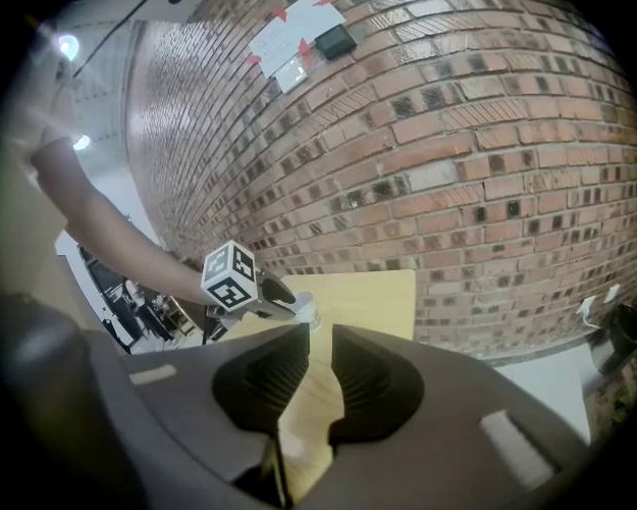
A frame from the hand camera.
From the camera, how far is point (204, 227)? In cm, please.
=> 102.8 cm.
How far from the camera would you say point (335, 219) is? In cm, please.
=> 48.9 cm.
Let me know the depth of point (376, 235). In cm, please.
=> 45.1 cm.
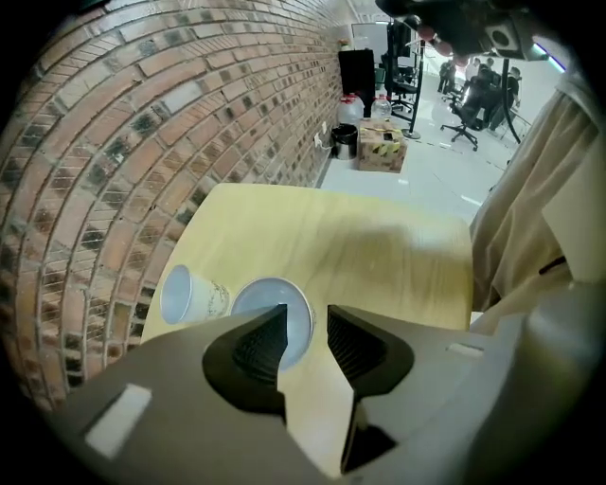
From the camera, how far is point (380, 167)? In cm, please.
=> 115.3 cm.
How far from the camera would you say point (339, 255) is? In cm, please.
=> 19.9 cm.
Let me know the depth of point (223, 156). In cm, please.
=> 38.8 cm.
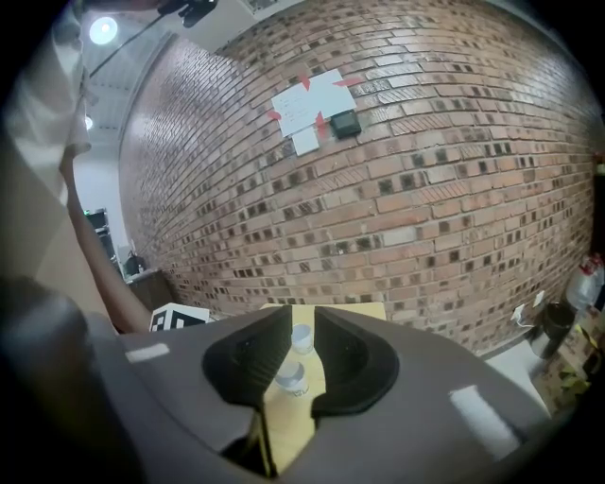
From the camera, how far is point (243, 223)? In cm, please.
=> 67.1 cm.
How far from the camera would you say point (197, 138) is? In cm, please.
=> 66.5 cm.
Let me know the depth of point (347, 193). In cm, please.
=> 47.5 cm.
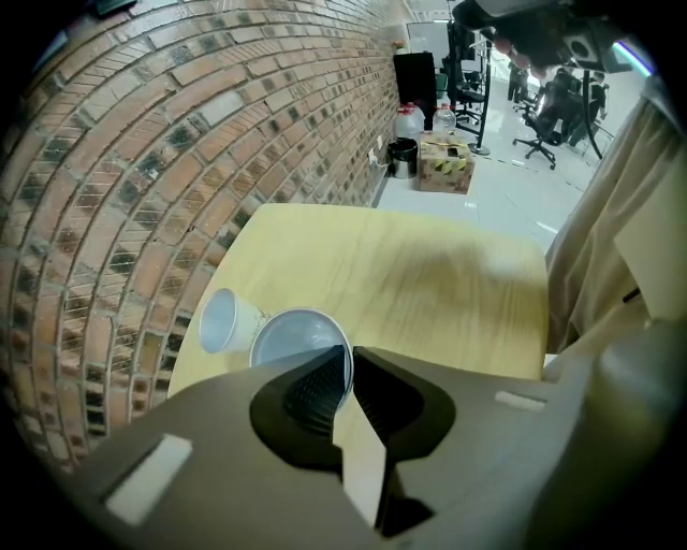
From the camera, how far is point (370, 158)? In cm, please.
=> 97.3 cm.
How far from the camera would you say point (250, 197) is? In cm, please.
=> 37.9 cm.
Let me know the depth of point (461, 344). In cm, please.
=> 14.7 cm.
